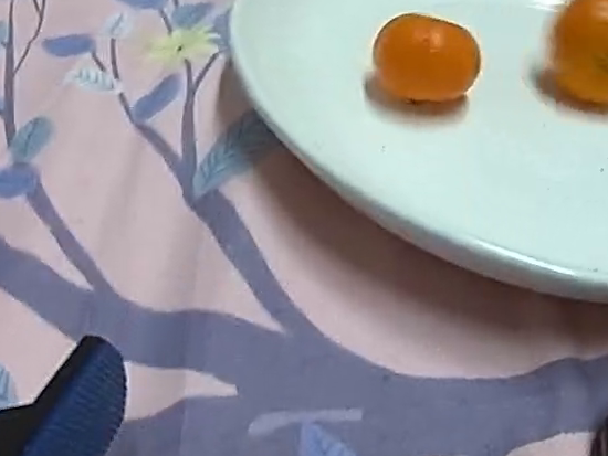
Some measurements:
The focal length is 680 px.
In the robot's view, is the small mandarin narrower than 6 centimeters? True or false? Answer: True.
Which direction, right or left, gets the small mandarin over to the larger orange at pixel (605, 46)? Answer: Right.
